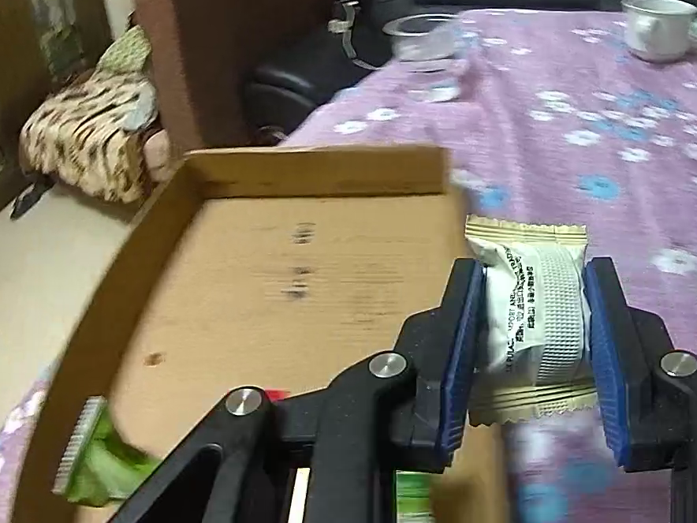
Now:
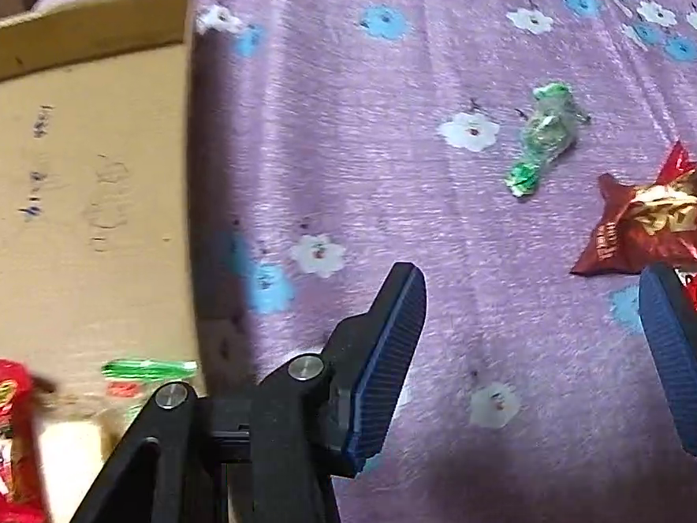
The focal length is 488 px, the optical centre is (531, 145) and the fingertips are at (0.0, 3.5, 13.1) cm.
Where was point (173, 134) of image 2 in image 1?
[436, 258]
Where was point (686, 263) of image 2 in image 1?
out of view
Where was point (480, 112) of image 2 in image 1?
[682, 248]
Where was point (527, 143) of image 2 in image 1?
out of view
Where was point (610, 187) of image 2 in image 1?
out of view
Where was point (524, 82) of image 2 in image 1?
out of view
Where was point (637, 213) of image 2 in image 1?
out of view
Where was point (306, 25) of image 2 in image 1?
[539, 187]
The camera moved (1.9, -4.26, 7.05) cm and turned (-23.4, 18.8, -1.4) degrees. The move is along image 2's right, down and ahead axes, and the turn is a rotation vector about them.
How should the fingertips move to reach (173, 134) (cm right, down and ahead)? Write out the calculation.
Match in image 1: (436, 258)
Lens distortion: too large to triangulate
Estimated depth ≈ 18.1 cm
Right of the camera ≈ -16.6 cm
Down from the camera ≈ -0.5 cm
Offset = (right, down, depth) - fingertips = (-16.6, -0.5, 18.1) - (0.0, 3.5, 13.1) = (-16.6, -4.0, 5.0) cm
Between the fingers? no
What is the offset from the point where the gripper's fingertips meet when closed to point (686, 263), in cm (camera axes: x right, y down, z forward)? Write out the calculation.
Match in image 1: out of view, so can't triangulate
Estimated depth ≈ 19.0 cm
Right of the camera ≈ 6.4 cm
Down from the camera ≈ 4.9 cm
Offset = (right, down, depth) - fingertips = (6.4, 4.9, 19.0) - (0.0, 3.5, 13.1) = (6.4, 1.4, 5.9) cm
Between the fingers? no
